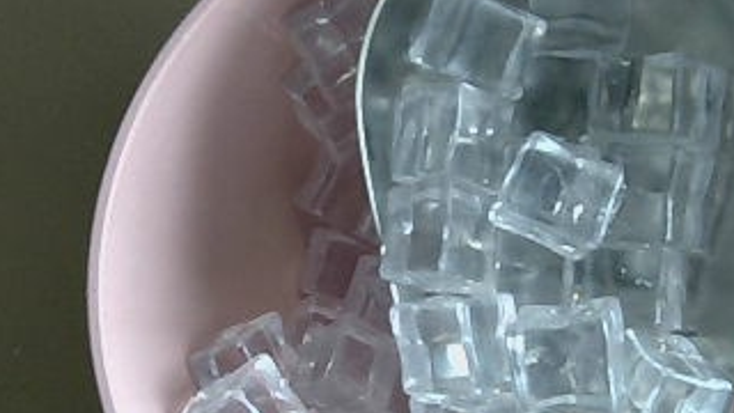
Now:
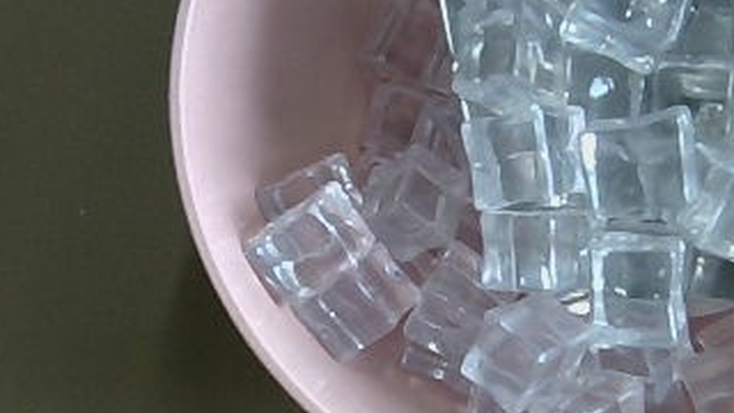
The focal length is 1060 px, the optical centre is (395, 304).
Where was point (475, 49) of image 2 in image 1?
[406, 228]
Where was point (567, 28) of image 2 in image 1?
[496, 216]
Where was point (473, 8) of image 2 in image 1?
[402, 188]
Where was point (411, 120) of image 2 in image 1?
[348, 274]
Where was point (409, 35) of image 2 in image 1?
[346, 184]
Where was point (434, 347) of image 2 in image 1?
out of view
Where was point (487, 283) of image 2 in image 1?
out of view
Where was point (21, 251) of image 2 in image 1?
out of view
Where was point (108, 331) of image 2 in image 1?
out of view
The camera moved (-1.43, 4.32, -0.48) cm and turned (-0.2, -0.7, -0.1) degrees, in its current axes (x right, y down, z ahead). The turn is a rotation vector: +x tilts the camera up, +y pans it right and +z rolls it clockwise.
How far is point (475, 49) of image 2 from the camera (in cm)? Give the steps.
Same point in image 1: (406, 228)
Lens distortion: small
Corrected for the turn = (406, 228) rotated by (0.2, 0.7, 0.1) degrees = (419, 224)
Parallax in y = 224 - 49 = 175 px
Pixels from centre = 224 - 304 = -80 px
Depth = (focal length * move down - pixels from centre * move ahead) / parallax = (1060 * 4.32 - (-80) * (-0.48)) / 175 = (4579.2 - 38.4) / 175 = 4540.8 / 175 = 25.9 cm
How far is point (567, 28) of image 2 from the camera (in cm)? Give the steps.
Same point in image 1: (496, 216)
Lens distortion: small
Corrected for the turn = (496, 216) rotated by (0.2, 0.7, 0.1) degrees = (509, 212)
Parallax in y = 212 - 28 = 184 px
Pixels from centre = 212 - 304 = -92 px
Depth = (focal length * move down - pixels from centre * move ahead) / parallax = (1060 * 4.32 - (-92) * (-0.48)) / 184 = (4579.2 - 44.16) / 184 = 4535.04 / 184 = 24.6 cm
